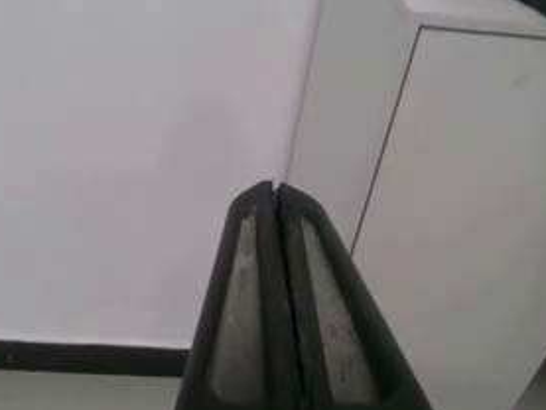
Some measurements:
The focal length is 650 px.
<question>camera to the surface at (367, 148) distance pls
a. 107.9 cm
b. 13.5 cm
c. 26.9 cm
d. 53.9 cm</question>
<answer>d. 53.9 cm</answer>
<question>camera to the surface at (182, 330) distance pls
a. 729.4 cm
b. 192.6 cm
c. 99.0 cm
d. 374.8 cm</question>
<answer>c. 99.0 cm</answer>
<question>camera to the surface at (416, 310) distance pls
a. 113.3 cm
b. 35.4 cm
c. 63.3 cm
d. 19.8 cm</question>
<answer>c. 63.3 cm</answer>
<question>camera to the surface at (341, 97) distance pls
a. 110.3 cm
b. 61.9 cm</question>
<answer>b. 61.9 cm</answer>
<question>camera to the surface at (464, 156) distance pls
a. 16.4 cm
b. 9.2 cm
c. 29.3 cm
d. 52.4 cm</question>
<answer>d. 52.4 cm</answer>
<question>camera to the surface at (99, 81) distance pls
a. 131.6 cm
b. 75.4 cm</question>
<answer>b. 75.4 cm</answer>
